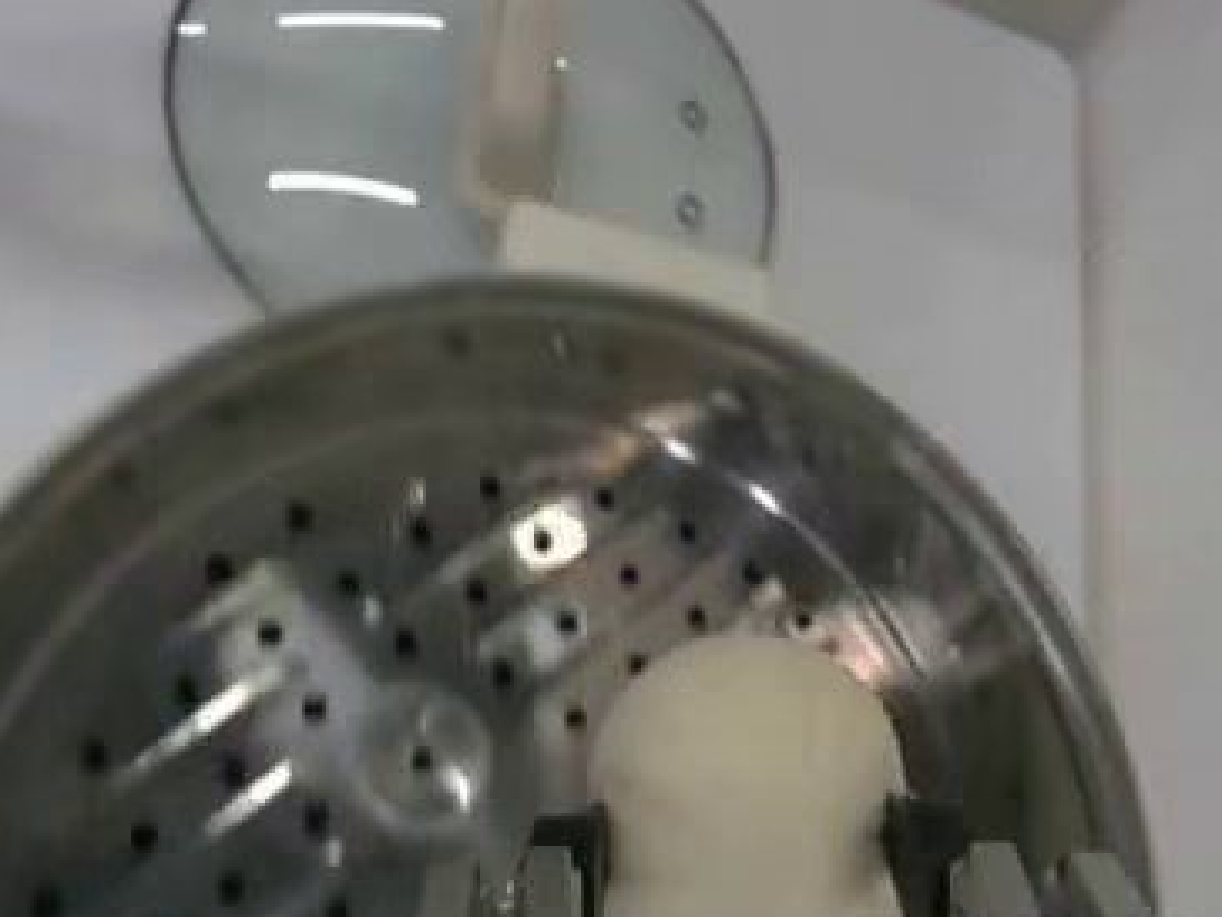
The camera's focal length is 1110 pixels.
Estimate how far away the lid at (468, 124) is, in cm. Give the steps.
True size ≈ 28.3 cm
Endpoints: (169, 124), (760, 124)
Size in the image = 760 - 169 = 591 px
Depth = focal length × true size / size in the image = 1110 × 28.3 / 591 = 53.2 cm
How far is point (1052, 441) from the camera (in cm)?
59.7
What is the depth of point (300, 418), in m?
0.285
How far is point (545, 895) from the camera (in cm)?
17.7
